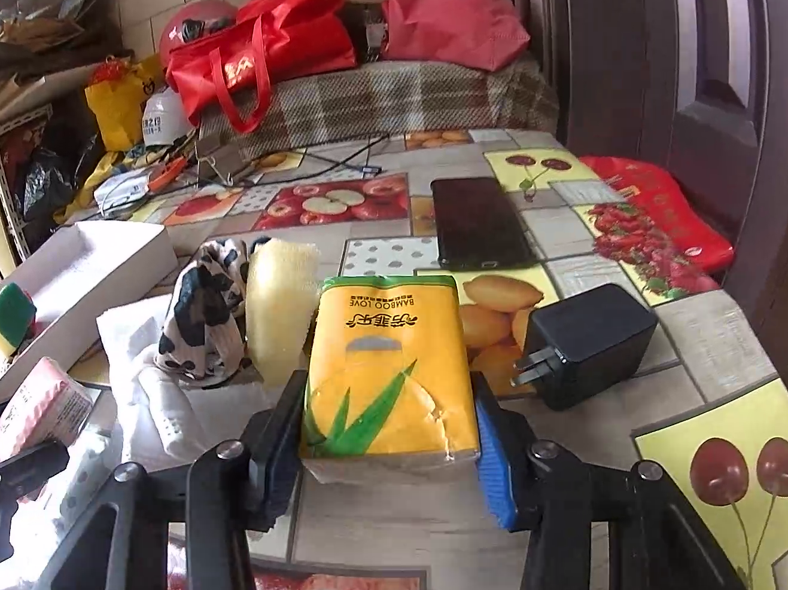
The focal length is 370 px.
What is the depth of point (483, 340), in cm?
21.0
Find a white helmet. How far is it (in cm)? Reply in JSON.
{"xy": [164, 117], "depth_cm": 73.3}
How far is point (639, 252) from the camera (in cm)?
24.7
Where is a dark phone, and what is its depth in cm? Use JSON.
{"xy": [476, 220], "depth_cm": 31.5}
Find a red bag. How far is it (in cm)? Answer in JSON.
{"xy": [443, 12], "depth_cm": 51.2}
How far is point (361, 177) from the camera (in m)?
0.441
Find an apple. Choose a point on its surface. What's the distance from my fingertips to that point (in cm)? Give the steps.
Where the fingertips would meet: pixel (390, 385), depth ≈ 12.9 cm
Apple: pixel (393, 185), depth ≈ 41.0 cm
Ahead = object depth − fingertip depth = 41.0 − 12.9 = 28.1 cm
Right of the fingertips ≈ 0.6 cm
Down from the fingertips ≈ -14.9 cm
Total distance = √(ahead² + right² + down²) = √(28.1² + 0.6² + (-14.9)²) = 31.8 cm
